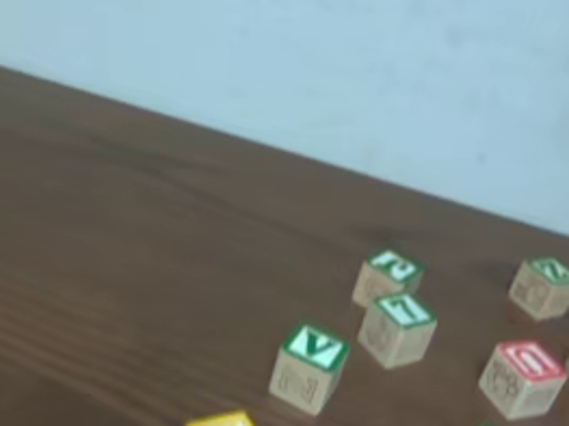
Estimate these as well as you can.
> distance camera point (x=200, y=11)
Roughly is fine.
That's 0.61 m.
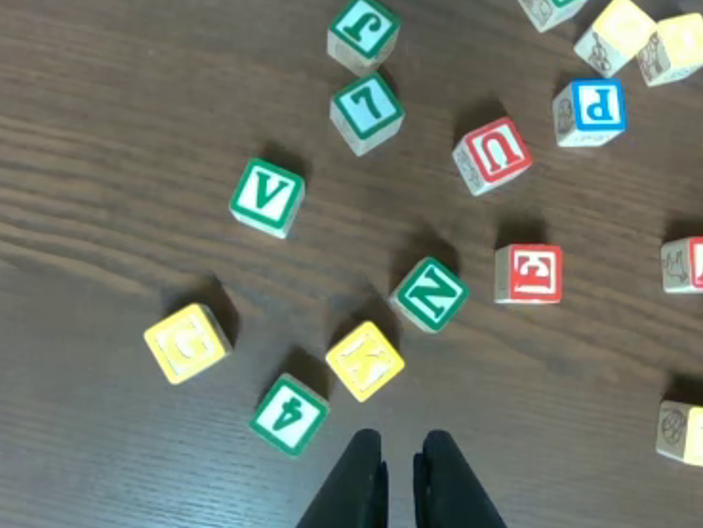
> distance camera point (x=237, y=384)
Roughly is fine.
That's 0.34 m.
